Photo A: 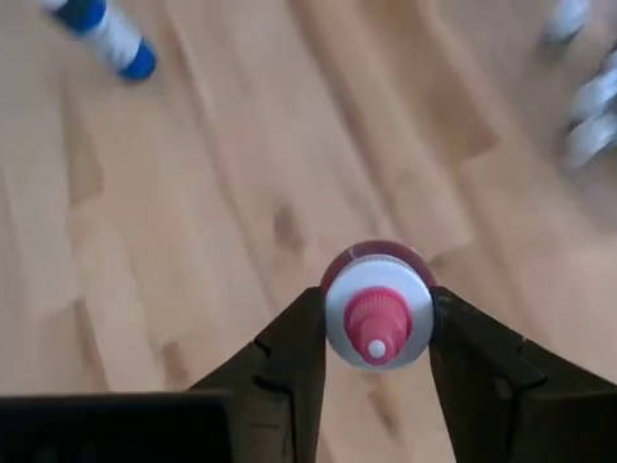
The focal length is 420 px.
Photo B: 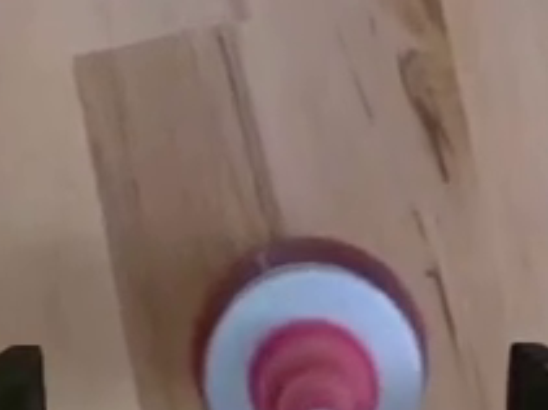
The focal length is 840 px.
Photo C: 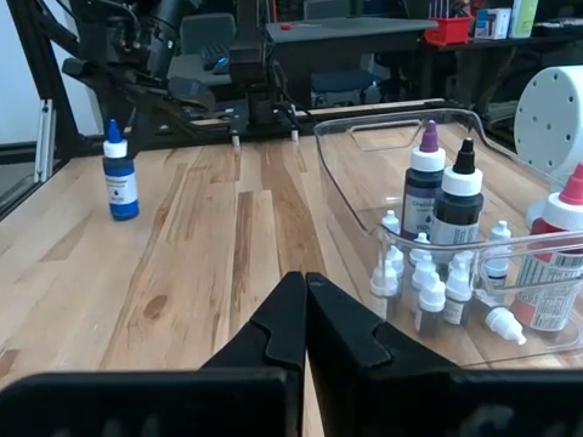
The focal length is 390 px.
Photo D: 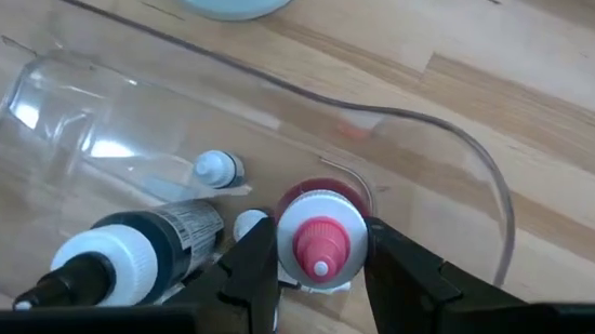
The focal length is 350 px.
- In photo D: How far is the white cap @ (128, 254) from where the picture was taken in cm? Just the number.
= 10.5
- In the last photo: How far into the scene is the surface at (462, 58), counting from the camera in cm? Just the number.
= 19.7
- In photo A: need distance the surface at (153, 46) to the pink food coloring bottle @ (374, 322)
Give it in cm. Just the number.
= 34.1
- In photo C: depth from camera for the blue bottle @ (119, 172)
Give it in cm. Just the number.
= 45.0
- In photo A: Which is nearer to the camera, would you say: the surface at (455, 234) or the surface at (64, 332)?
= surface at (455, 234)
